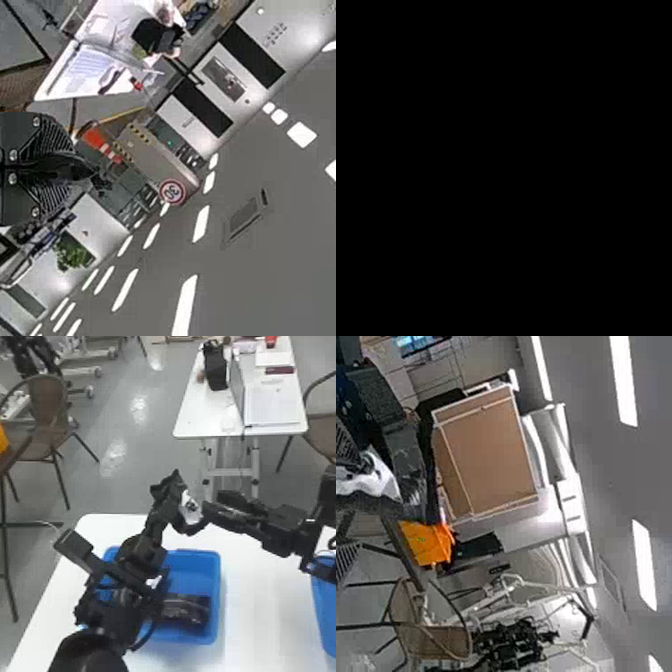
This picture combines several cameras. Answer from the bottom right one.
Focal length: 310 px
### So how far away from us is the surface at x=535, y=600 in this picture? Reply in plain English.
Roughly 488 centimetres.

### So how far away from us is the surface at x=668, y=437 in this picture? Reply in plain English.
Estimated at 278 centimetres.

### So how far is the surface at x=465, y=486 from the surface at x=564, y=615? Reply in plain English.
The distance is about 244 centimetres.

### Estimate the distance from the camera to the surface at x=654, y=637. Reply in plain English.
About 427 centimetres from the camera.

### What's the depth to the surface at x=465, y=486? Reply in plain English.
Depth: 364 centimetres.

### I'm wondering how far the surface at x=511, y=651 is from the surface at x=535, y=600. Reply in plain English.
Best guess: 203 centimetres.

### Who's farther from the camera here, the surface at x=564, y=615 or the surface at x=511, y=651? Reply in plain English.
My answer is the surface at x=564, y=615.

### What's the depth of the surface at x=616, y=454 in this frame? Reply in plain English.
It's roughly 363 centimetres from the lens.

